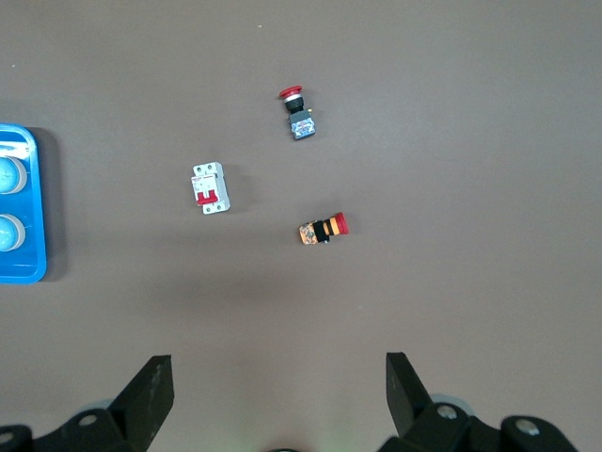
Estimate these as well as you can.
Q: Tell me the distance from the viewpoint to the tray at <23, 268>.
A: about 62.8 cm
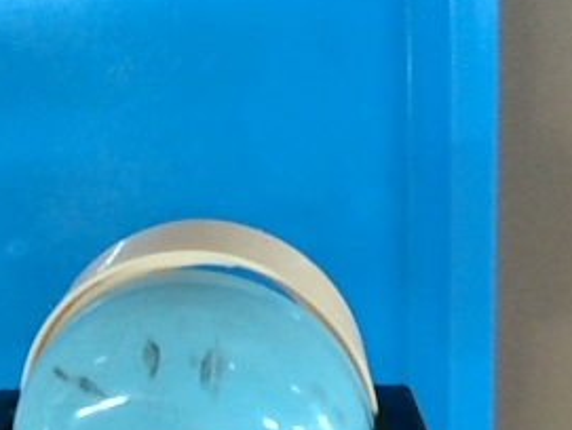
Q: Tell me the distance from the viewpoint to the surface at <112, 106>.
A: about 27.9 cm
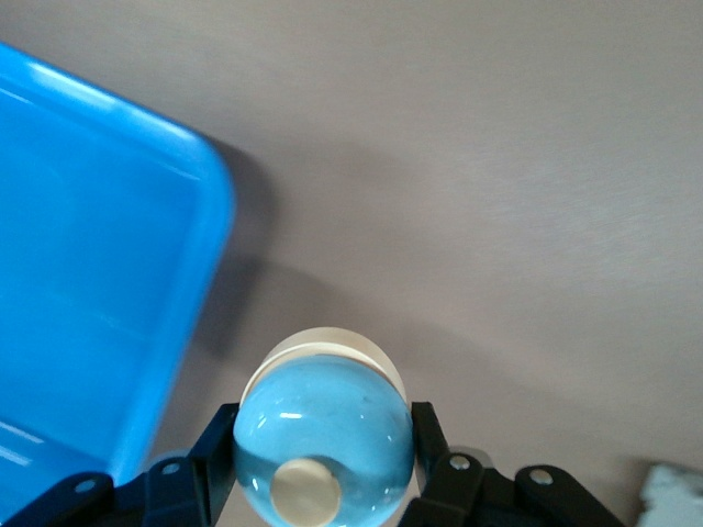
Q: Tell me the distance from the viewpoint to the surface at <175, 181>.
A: about 22.2 cm
